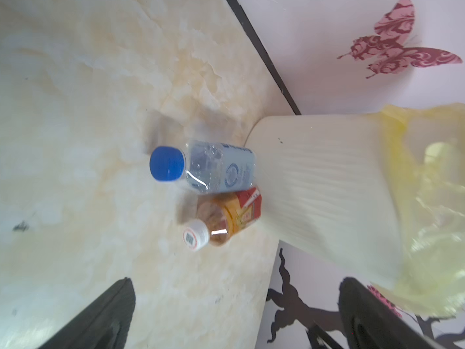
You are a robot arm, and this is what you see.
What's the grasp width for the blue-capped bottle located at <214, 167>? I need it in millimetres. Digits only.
52
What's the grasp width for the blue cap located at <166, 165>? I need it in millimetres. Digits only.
34
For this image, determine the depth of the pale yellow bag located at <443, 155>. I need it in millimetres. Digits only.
226
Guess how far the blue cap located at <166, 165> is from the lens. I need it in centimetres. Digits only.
20.7
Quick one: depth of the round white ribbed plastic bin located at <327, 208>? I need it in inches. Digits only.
11.5
